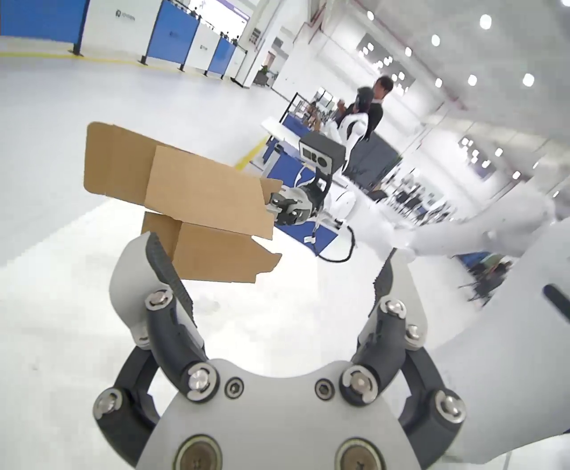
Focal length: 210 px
In terms of distance to the camera, between the spot at x=270, y=205 and the spot at x=262, y=9 the larger belongs to the spot at x=262, y=9.
The camera sees the spot at x=337, y=344 at a depth of 159 centimeters.
Seen from the camera, the spot at x=186, y=237 lies at a depth of 24 centimeters.
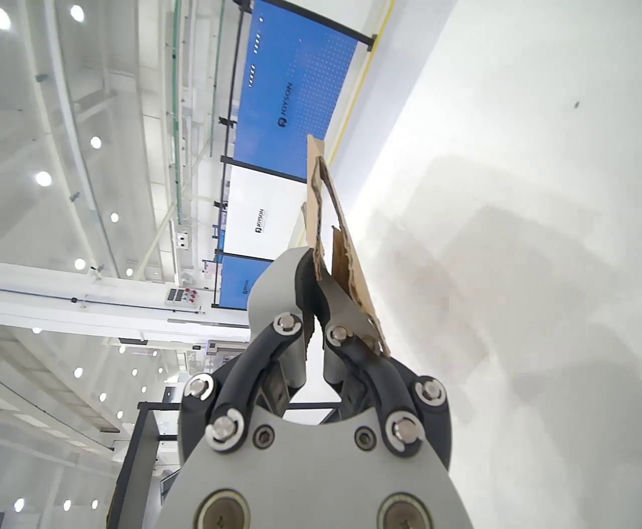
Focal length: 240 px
In terms of distance to the camera, between the spot at x=539, y=247 and the spot at x=358, y=114 the larger belongs to the spot at x=358, y=114.
The camera sees the spot at x=251, y=276 at a depth of 365 centimeters.
Seen from the camera, the spot at x=456, y=443 lies at a depth of 16 centimeters.
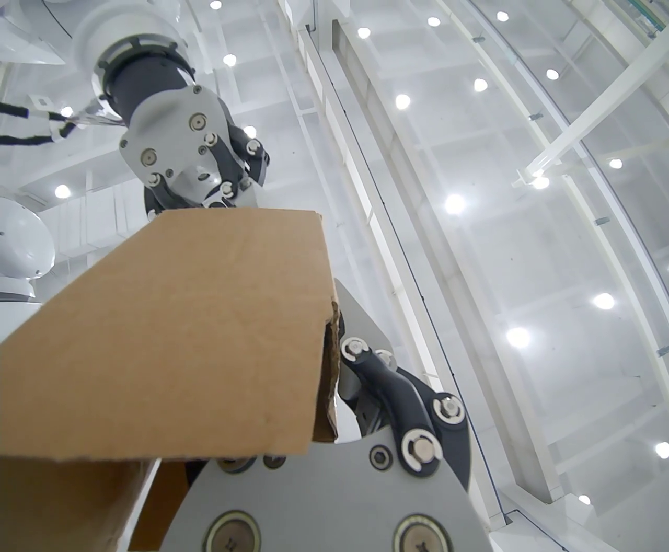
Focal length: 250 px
In terms of distance to the camera, between the spot at x=519, y=536 and the spot at x=320, y=129 the larger belongs to the spot at x=320, y=129.
The camera sees the spot at x=530, y=219 at a depth of 587 centimeters.
Seen from the camera, the spot at x=260, y=107 lies at a depth of 773 centimeters.
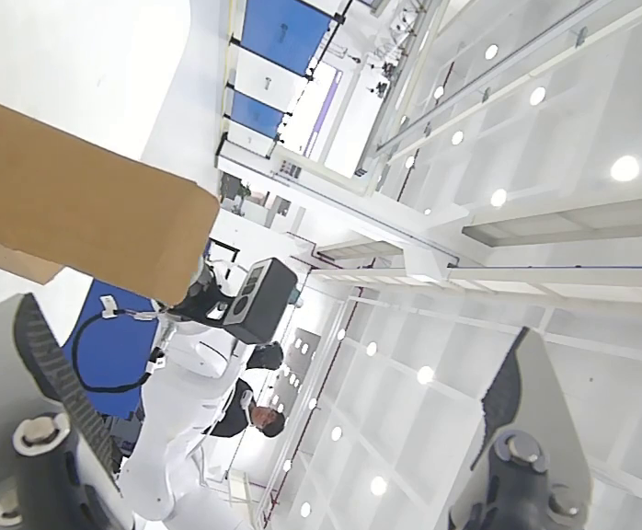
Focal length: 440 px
In terms of distance to the camera, between the spot at x=483, y=252 and the spot at x=223, y=374 the larger belongs to the spot at x=483, y=252.
The camera sees the spot at x=611, y=334 at a depth of 769 centimeters.
Seen from the camera, the spot at x=240, y=155 lies at a depth of 820 centimeters.
